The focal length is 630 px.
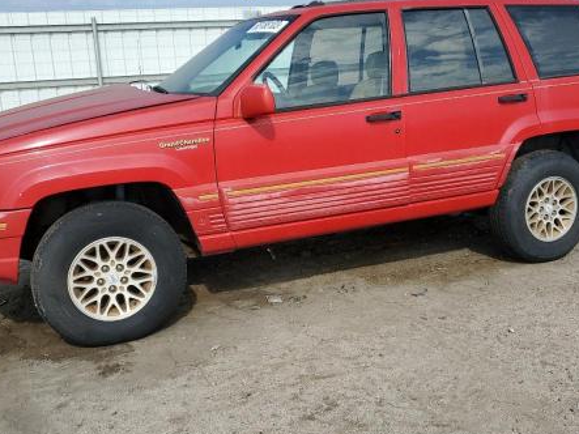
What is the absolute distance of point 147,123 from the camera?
3.58 meters

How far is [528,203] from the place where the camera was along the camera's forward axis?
452cm

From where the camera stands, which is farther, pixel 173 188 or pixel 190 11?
pixel 190 11

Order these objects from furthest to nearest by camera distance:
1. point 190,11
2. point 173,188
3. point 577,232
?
point 190,11 → point 577,232 → point 173,188

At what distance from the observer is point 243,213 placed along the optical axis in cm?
383

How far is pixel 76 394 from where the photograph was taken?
10.6 feet

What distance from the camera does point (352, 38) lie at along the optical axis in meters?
4.08

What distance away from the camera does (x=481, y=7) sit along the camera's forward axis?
440 centimetres

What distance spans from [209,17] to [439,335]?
32.7 feet

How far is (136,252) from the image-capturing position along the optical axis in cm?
371

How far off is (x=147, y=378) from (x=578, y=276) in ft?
9.80

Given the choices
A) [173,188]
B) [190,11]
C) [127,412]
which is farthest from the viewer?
[190,11]

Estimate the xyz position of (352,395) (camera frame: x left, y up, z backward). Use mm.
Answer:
(-300, -849, -3044)

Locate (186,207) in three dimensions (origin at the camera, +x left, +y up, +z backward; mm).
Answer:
(608, 60, -3717)

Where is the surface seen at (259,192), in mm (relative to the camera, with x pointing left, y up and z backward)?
(182, 148, -3813)

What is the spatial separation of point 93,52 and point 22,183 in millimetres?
8845

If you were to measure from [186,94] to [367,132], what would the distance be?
119cm

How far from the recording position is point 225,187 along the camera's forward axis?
148 inches

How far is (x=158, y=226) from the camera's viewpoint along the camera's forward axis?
146 inches

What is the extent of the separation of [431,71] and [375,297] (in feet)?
5.16

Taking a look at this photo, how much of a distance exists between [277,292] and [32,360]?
5.29 ft

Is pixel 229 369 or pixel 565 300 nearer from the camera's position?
pixel 229 369

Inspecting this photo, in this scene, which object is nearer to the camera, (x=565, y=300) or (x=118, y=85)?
(x=565, y=300)
